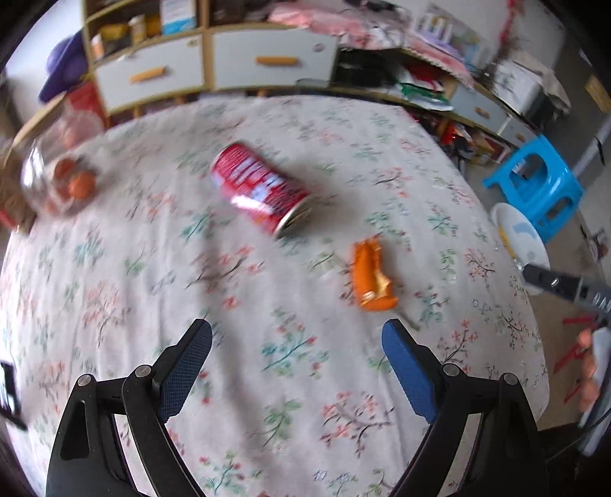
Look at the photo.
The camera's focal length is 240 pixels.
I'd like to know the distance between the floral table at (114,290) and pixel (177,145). About 18.7 centimeters
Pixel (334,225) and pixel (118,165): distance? About 27.7 centimeters
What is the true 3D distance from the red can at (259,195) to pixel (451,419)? About 16.6 centimeters
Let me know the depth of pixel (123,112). About 57.6 centimeters
